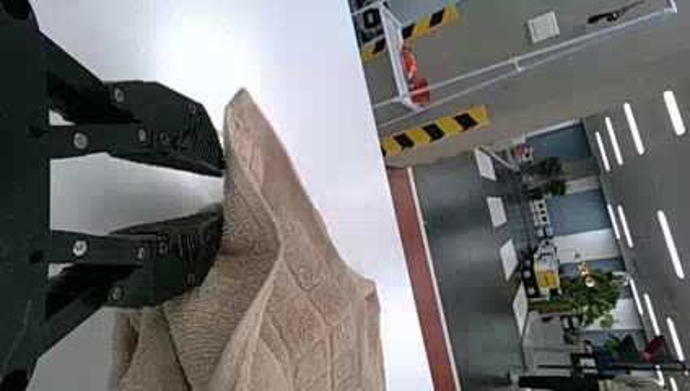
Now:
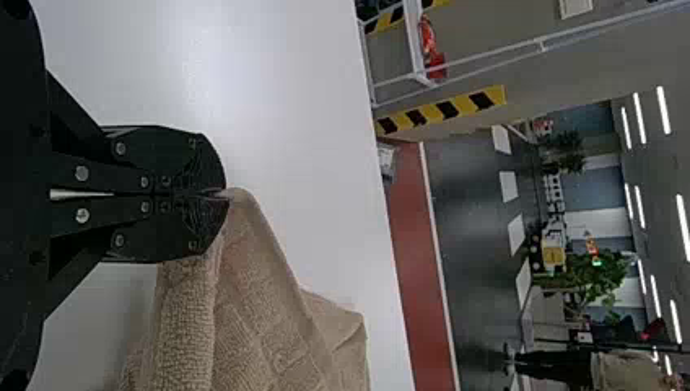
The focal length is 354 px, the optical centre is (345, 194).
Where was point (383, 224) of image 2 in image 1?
[388, 205]
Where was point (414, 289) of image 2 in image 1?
hidden
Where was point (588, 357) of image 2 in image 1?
[595, 385]
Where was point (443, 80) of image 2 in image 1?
[427, 103]
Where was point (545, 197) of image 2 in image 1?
[533, 222]
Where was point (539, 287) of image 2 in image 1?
[536, 312]
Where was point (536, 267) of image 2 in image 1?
[531, 292]
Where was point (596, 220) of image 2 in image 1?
[584, 243]
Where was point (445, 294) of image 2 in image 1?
[443, 319]
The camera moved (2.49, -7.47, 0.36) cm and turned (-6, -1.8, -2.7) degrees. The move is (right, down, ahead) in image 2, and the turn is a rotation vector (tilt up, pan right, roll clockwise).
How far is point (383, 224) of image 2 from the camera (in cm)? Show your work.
Match in image 1: (388, 205)
Lens distortion: small
With the camera's turn undone = (388, 205) rotated by (6, 1.8, 2.7) degrees = (400, 170)
Parallax in y = 170 − 224 = -54 px
Pixels from centre = 170 − 194 = -24 px
Depth = (focal length × move down − pixels from centre × move ahead) ÷ parallax = (354 × (-7.47) − (-24) × 0.36) ÷ (-54) = (-2644.38 − (-8.64)) ÷ (-54) = -2635.74 ÷ (-54) = 48.8 cm
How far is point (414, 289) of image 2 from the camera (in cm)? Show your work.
Match in image 1: hidden, so can't triangulate
Estimated depth ≈ 247.9 cm
